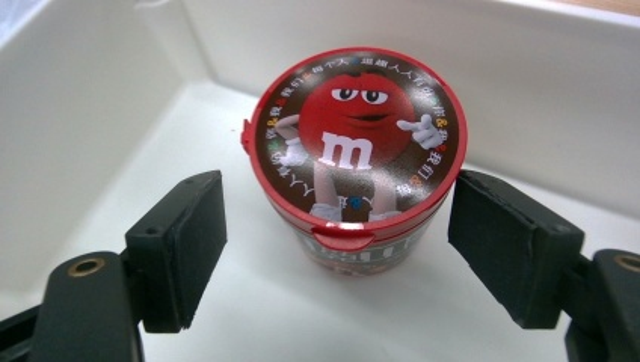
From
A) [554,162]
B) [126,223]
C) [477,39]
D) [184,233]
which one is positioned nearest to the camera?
[184,233]

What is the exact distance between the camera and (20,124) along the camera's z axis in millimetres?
137

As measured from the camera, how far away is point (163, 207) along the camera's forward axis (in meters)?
0.08

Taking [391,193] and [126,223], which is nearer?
[391,193]

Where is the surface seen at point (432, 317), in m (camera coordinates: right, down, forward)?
(0.048, 0.058, 0.139)

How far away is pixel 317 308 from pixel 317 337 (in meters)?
0.01

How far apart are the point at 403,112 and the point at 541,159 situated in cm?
9.3

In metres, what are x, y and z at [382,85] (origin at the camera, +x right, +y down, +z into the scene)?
(0.019, -0.029, 0.100)

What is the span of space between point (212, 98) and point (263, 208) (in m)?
0.09

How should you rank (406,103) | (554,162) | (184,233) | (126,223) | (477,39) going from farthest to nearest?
(126,223) > (554,162) > (477,39) > (406,103) > (184,233)

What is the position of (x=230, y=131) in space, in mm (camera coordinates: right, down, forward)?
(-53, -29, 194)

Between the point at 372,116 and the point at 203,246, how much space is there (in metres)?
0.06

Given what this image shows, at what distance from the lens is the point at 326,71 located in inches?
4.14

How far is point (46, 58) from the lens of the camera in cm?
13.8

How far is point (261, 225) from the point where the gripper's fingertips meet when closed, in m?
0.07

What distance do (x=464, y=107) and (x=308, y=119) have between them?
3.32 inches

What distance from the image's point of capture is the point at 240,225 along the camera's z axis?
16.7cm

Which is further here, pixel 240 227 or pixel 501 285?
pixel 240 227

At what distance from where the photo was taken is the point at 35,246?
0.16m

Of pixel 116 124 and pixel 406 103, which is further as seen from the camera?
pixel 116 124

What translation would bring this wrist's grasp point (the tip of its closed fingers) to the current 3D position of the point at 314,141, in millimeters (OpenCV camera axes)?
(-10, -18, -18)

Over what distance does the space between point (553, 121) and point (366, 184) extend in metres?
0.10

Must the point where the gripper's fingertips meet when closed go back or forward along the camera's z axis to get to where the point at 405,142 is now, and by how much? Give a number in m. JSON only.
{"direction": "back", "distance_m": 0.021}

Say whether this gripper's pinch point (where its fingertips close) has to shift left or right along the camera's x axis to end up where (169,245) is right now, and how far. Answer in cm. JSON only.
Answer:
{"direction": "left", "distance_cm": 4.0}

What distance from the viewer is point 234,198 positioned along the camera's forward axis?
175 millimetres

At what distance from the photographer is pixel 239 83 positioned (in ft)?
0.67

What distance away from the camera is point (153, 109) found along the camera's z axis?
0.636 feet
